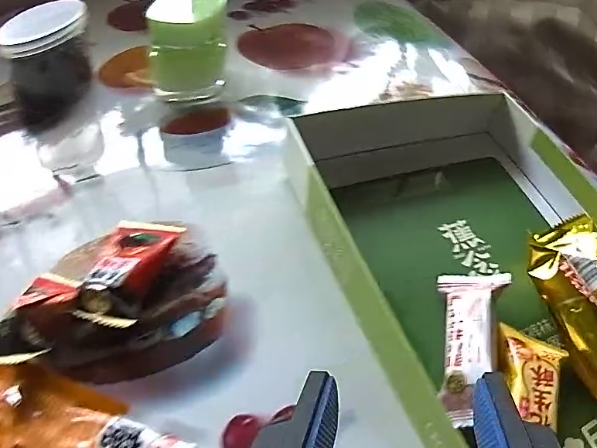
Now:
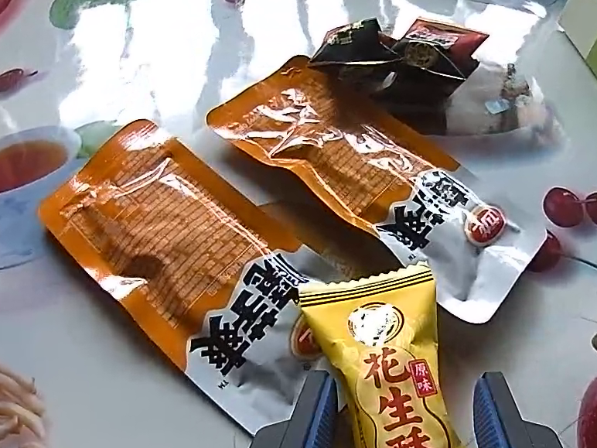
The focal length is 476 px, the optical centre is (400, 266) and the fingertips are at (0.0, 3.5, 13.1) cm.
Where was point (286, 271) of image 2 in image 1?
out of view
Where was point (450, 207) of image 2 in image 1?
out of view
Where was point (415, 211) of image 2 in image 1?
out of view
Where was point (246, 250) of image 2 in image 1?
out of view
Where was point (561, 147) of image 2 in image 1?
[254, 355]
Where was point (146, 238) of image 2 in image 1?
out of view
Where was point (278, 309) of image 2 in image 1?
out of view
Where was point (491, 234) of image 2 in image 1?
out of view
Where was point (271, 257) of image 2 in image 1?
out of view
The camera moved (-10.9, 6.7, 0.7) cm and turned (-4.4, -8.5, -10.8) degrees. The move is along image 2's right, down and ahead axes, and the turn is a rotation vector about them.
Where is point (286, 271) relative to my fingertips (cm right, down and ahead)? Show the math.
Match in image 1: out of view, so can't triangulate
Depth by eye ≈ 13.5 cm
Right of the camera = (x - centre x) × depth / focal length = (286 - 400) × 13.5 / 476 = -3.2 cm
Down from the camera = (y - centre y) × depth / focal length = (271 - 266) × 13.5 / 476 = 0.1 cm
From the fingertips = (right, down, depth) - fingertips = (-3.2, 0.1, 13.5) - (0.0, 3.5, 13.1) = (-3.2, -3.4, 0.4) cm
Would closing now pinch that exact spot? no
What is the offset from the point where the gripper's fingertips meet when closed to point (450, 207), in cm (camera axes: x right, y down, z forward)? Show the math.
Match in image 1: out of view, so can't triangulate
Depth by eye ≈ 15.7 cm
Right of the camera = (x - centre x) × depth / focal length = (450 - 400) × 15.7 / 476 = 1.6 cm
Down from the camera = (y - centre y) × depth / focal length = (207 - 266) × 15.7 / 476 = -1.9 cm
From the fingertips = (right, down, depth) - fingertips = (1.6, -1.9, 15.7) - (0.0, 3.5, 13.1) = (1.6, -5.4, 2.6) cm
Would closing now pinch that exact spot? no
